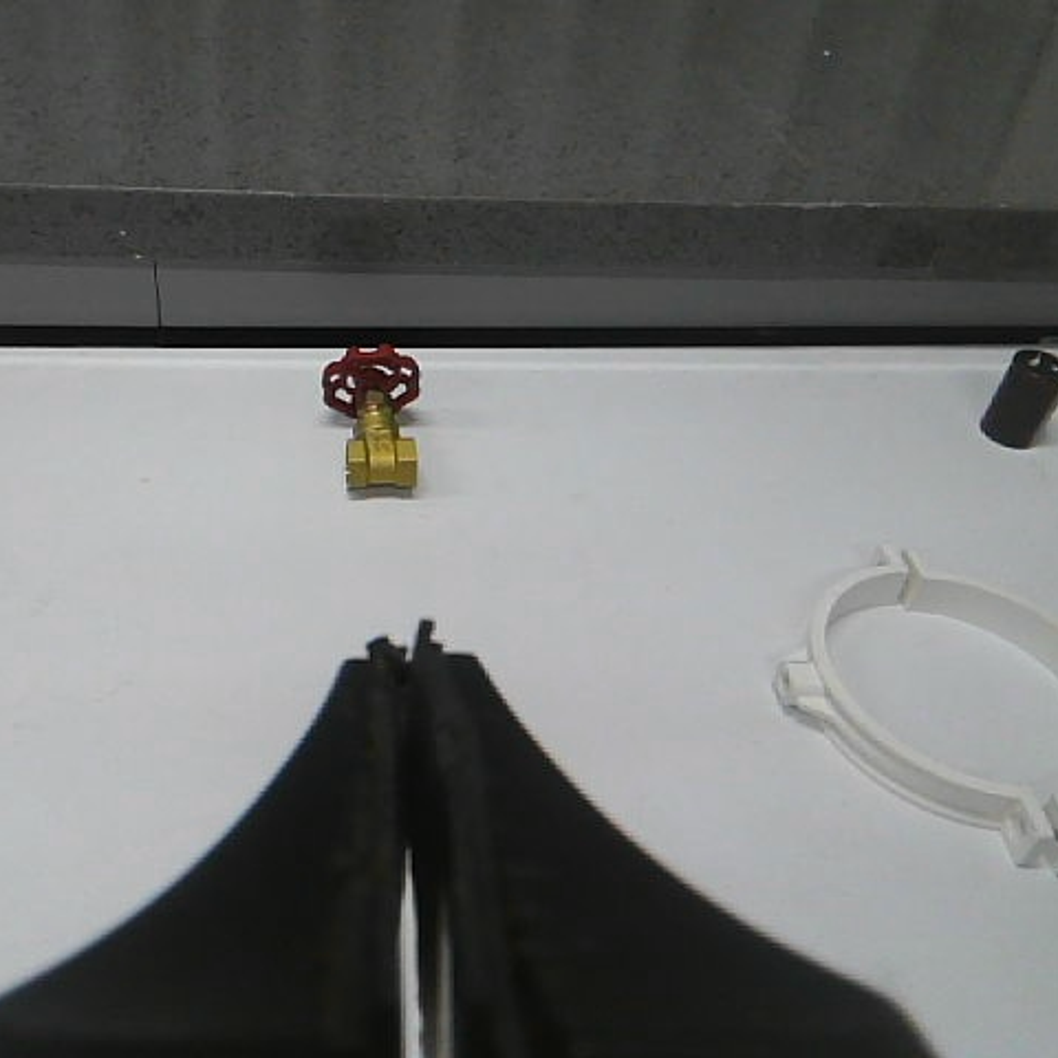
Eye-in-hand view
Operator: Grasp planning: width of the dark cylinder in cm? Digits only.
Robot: 2.8
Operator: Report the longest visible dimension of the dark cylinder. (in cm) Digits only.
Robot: 5.3
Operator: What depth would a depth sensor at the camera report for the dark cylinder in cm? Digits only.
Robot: 57.5
